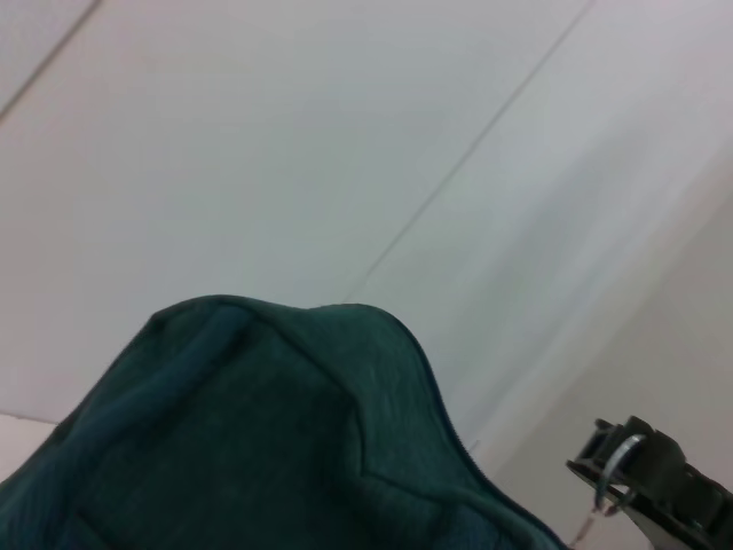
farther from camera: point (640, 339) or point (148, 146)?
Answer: Point (640, 339), I'd say.
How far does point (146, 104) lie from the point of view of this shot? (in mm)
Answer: Its depth is about 397 millimetres.
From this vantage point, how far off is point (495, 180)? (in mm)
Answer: It's about 709 millimetres away.
